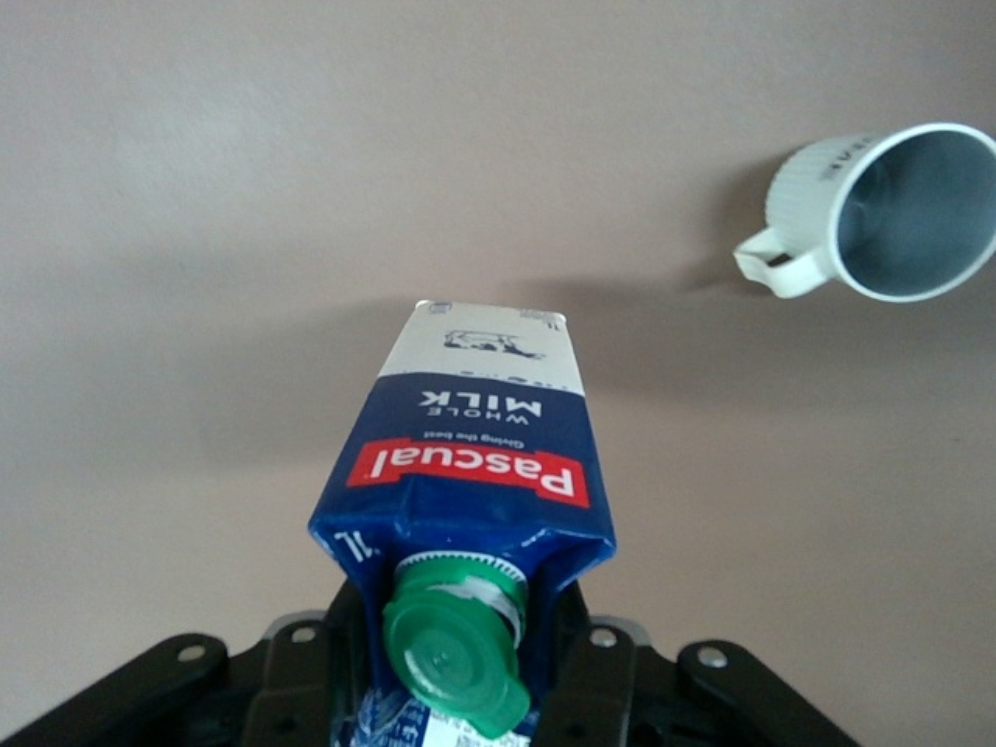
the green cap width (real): 1.1 inches
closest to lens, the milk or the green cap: the green cap
